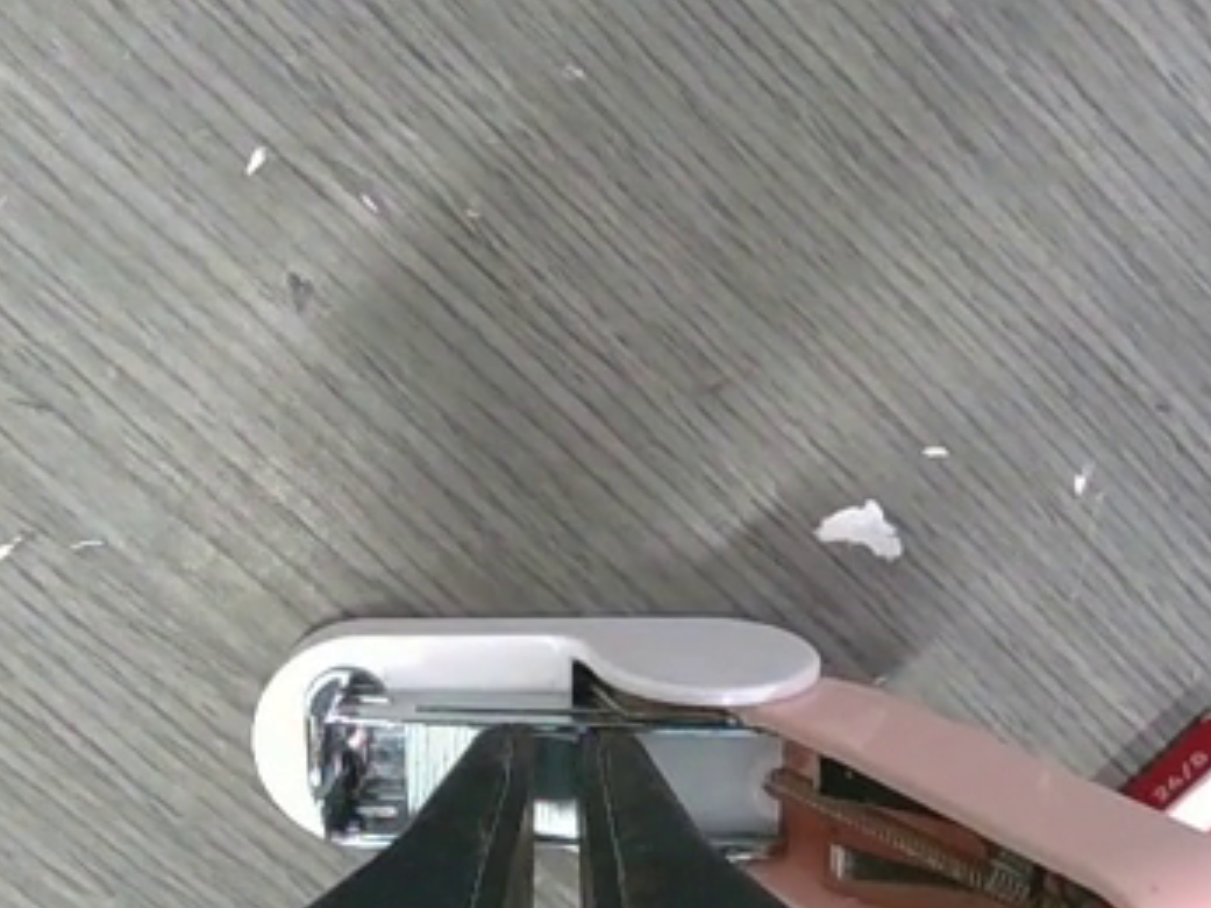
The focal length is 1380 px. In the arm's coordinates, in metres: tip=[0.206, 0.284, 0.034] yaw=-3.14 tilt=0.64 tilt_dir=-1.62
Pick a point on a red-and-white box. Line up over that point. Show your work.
Red-and-white box: pixel (1209, 780)
Going straight down, the gripper lands at: (551, 716)
Offset right in the image ≈ 0.080 m
Offset up in the image ≈ -0.009 m
Image right, in the arm's axes = (cos(yaw), sin(yaw)) = (cos(-3.14), sin(-3.14)) = (-1.000, -0.002)
Image up, in the arm's axes = (-sin(yaw), cos(yaw)) = (0.002, -1.000)
Move = offset right × image right + offset up × image up = 0.080 × (-1.000, -0.002) + (-0.009) × (0.002, -1.000) = (-0.080, 0.009) m
New position = tip + move = (0.206, 0.284) + (-0.080, 0.009) = (0.126, 0.293) m
Distance to move = √((-0.080)² + 0.009²) = 0.081 m
Lined up already (within 0.02 m)? 0.081 ≥ 0.02, so no
